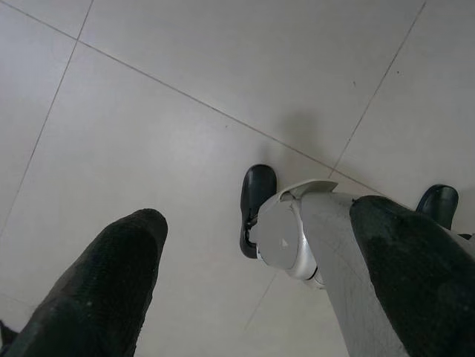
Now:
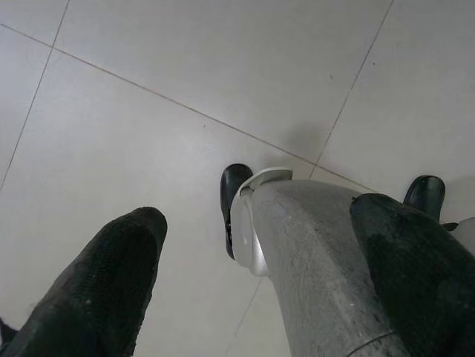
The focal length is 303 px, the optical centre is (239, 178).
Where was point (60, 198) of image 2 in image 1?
[80, 190]
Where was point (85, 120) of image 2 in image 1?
[108, 115]
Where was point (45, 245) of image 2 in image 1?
[64, 236]
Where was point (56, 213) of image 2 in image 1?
[75, 204]
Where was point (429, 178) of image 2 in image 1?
[443, 187]
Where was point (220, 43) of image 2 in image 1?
[246, 44]
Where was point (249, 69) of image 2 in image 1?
[274, 72]
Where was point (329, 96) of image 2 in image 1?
[352, 102]
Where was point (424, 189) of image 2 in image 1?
[438, 198]
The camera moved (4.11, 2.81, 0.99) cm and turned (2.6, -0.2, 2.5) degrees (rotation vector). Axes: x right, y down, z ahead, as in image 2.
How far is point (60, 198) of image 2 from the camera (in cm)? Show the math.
In image 1: (80, 190)
Lens distortion: small
Corrected for the turn = (80, 190) rotated by (-2.6, 0.2, -2.5) degrees = (82, 211)
Shift in x = 82 − 60 = 22 px
Pixels from centre = 82 − 239 = -157 px
Depth = (focal length × move right − pixels from centre × move ahead) / shift = (303 × 4.11 − (-157) × 0.99) / 22 = (1245.33 − (-155.43)) / 22 = 1400.76 / 22 = 63.7 cm
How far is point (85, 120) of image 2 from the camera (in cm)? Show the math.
In image 1: (108, 115)
Lens distortion: small
Corrected for the turn = (108, 115) rotated by (-2.6, 0.2, -2.5) degrees = (108, 135)
Shift in x = 108 − 85 = 23 px
Pixels from centre = 108 − 239 = -131 px
Depth = (focal length × move right − pixels from centre × move ahead) / shift = (303 × 4.11 − (-131) × 0.99) / 23 = (1245.33 − (-129.69)) / 23 = 1375.02 / 23 = 59.8 cm
